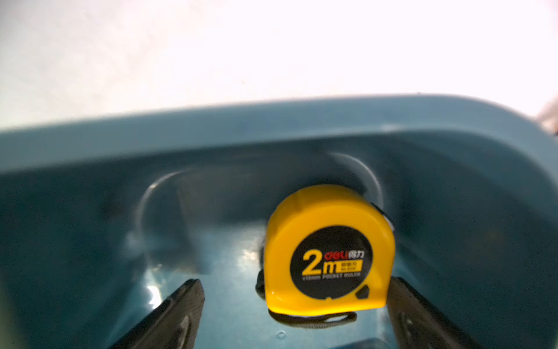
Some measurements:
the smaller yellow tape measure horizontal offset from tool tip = right 1.8 cm
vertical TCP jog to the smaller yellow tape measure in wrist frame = up 2.8 cm
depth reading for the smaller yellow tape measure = 8.0 cm
